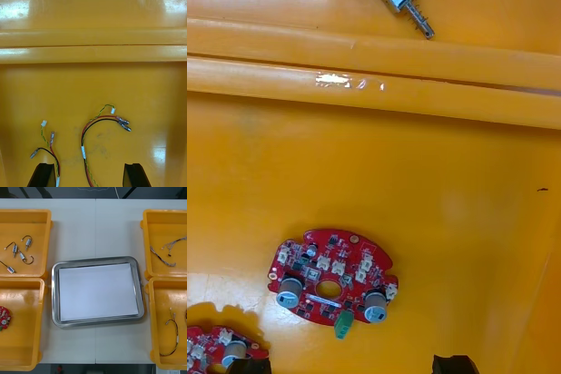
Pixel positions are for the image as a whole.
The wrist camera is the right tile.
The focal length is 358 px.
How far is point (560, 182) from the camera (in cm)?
24.4
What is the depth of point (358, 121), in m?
0.227
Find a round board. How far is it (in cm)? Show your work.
Pixel: (331, 274)
Edge pixels: (278, 249), (387, 305)
Size in pixels = √((387 − 278)² + (305 − 249)²) = 123 px
Real size ≈ 8.6 cm
Depth = focal length × real size ÷ size in pixels = 358 × 8.6 ÷ 123 = 25.0 cm
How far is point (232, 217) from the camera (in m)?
0.248
